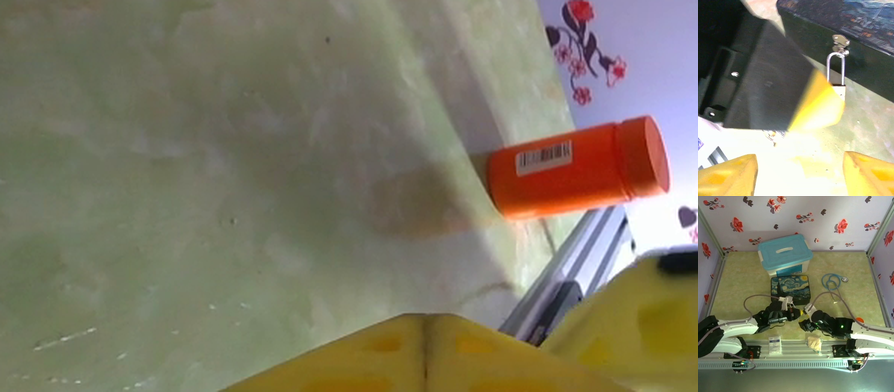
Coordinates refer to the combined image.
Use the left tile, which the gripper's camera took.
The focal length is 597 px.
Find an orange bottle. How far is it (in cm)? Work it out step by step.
Location: (579, 165)
Edges: (565, 133), (583, 210)
Size in the image = √((583 − 565)² + (210 − 133)²) = 79 px
True size ≈ 5.0 cm
Distance = focal length × true size ÷ size in the image = 597 × 5.0 ÷ 79 = 37.8 cm
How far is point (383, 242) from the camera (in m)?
0.298
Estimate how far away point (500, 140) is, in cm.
44.3
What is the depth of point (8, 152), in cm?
16.7
